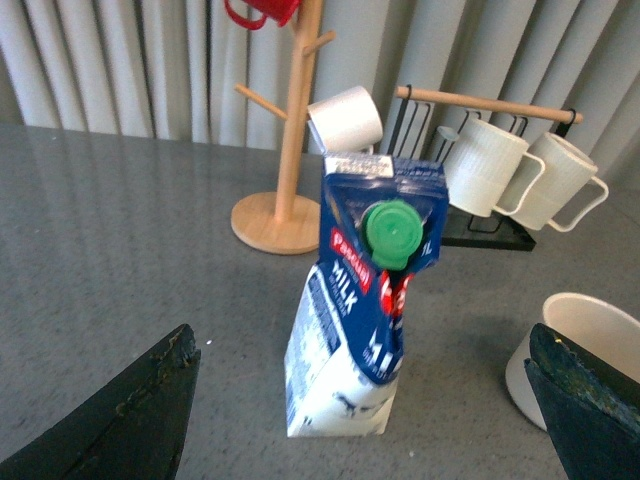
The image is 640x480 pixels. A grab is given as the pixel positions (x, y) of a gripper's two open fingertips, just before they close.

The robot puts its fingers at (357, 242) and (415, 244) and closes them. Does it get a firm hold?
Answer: No

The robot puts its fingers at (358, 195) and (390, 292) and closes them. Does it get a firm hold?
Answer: No

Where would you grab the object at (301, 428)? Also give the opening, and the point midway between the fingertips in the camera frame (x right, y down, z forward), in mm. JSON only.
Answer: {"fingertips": [[307, 238], [459, 247]], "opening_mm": 86, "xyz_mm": [35, -2, 214]}

